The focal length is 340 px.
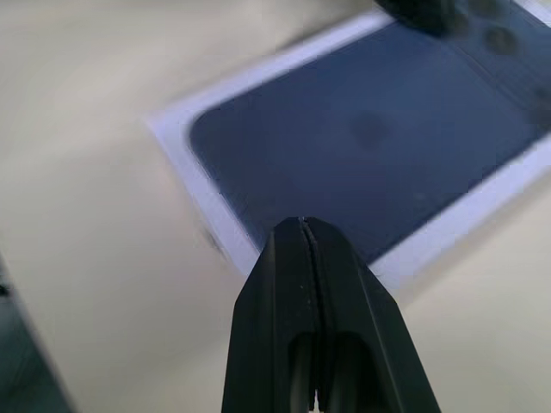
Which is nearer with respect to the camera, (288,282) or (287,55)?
(288,282)

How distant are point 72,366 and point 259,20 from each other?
17.0cm

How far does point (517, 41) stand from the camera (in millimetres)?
136

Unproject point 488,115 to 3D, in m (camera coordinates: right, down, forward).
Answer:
(0.078, -0.033, 0.120)

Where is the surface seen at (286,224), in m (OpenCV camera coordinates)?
(0.004, 0.004, 0.084)

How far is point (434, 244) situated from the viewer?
0.104m

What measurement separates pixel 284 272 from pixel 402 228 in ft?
0.165

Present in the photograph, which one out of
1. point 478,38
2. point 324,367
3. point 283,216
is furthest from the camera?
point 478,38

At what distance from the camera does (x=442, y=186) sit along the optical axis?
108 mm

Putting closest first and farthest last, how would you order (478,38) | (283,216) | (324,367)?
(324,367) < (283,216) < (478,38)

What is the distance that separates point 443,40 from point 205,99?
0.097 meters

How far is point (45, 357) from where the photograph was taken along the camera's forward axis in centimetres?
11.9

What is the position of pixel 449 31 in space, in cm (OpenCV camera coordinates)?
(7.3, -7.1, 13.6)

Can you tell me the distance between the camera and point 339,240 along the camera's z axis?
0.253ft

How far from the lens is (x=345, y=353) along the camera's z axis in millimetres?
58

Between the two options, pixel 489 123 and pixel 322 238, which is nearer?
pixel 322 238

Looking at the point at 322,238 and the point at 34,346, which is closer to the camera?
the point at 322,238

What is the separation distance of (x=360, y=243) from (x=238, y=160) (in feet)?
0.156

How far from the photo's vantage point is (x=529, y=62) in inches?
5.17

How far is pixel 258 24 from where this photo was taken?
0.167 metres

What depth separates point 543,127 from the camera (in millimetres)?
118

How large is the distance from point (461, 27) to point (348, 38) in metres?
0.046
